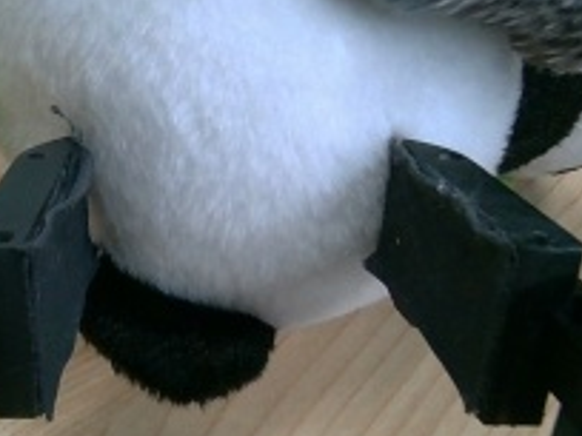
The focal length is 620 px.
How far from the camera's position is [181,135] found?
0.102 m

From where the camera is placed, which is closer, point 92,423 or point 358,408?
point 92,423

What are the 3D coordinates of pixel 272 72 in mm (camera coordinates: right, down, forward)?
(-3, -24, 103)

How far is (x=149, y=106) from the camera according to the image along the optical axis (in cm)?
10.0

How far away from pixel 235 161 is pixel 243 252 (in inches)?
0.68

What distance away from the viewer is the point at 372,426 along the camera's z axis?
171 mm

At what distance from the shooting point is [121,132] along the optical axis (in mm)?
102

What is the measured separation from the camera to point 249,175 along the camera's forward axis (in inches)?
4.17

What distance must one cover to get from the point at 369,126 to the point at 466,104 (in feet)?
0.094

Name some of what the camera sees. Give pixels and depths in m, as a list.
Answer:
- panda (238, 106): 0.102 m

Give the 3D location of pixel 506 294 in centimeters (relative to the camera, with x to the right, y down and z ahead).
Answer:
(2.3, 0.8, 7.4)

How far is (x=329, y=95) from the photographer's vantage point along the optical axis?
0.107 meters

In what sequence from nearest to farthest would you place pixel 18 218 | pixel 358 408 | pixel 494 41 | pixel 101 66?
pixel 18 218 → pixel 101 66 → pixel 494 41 → pixel 358 408

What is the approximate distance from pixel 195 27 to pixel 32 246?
0.049 meters

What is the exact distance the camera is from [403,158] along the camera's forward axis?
0.095 meters

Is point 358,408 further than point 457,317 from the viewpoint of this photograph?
Yes

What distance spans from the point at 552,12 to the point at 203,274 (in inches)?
2.88

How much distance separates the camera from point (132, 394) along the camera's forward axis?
0.146 m
